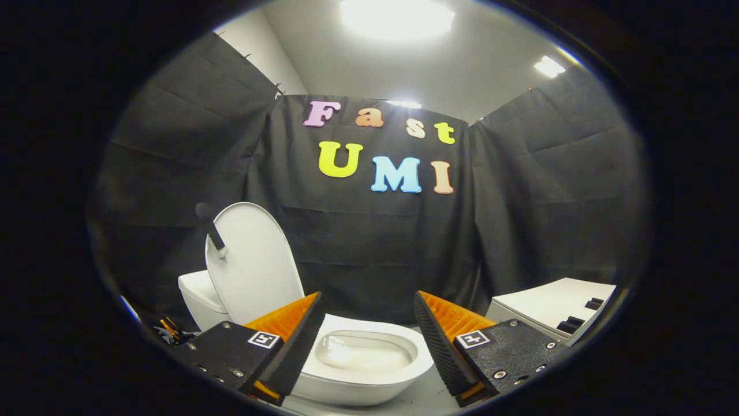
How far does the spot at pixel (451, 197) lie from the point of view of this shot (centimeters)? about 135.0 centimeters
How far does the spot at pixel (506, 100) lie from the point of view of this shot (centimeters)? about 198.0 centimeters
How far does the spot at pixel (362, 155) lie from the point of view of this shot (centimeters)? about 133.6 centimeters
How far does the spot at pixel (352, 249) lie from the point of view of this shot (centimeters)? about 120.4 centimeters
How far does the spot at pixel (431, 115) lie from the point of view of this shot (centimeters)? about 149.1 centimeters
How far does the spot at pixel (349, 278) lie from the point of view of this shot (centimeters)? about 116.3 centimeters
